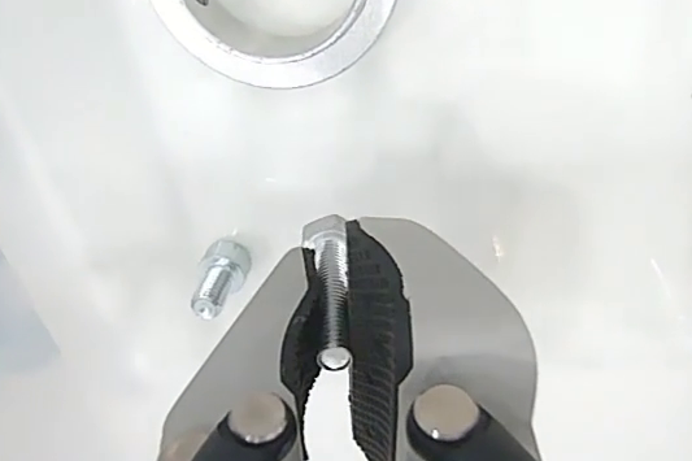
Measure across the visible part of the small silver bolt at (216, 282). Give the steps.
Actual size ≈ 2.1 cm
Edge pixels: (199, 317), (237, 242)
Size in pixels = √((237 - 199)² + (317 - 242)²) = 84 px
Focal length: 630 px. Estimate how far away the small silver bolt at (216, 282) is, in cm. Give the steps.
Distance = focal length · actual size / size in pixels = 630 · 2.1 / 84 = 15.8 cm
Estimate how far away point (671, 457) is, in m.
0.20
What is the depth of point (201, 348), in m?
0.18
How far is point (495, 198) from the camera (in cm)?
15.0
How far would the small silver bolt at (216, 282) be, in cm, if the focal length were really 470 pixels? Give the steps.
Distance = focal length · actual size / size in pixels = 470 · 2.1 / 84 = 11.8 cm
